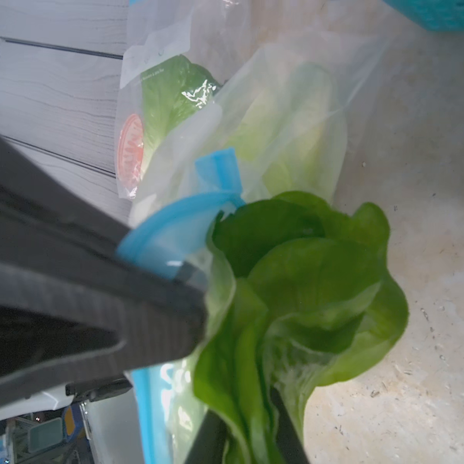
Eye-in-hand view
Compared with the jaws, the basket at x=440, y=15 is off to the right.
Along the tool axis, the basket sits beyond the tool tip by 0.149 meters.
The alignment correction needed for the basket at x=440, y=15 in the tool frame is 0.121 meters right and 0.137 meters up.
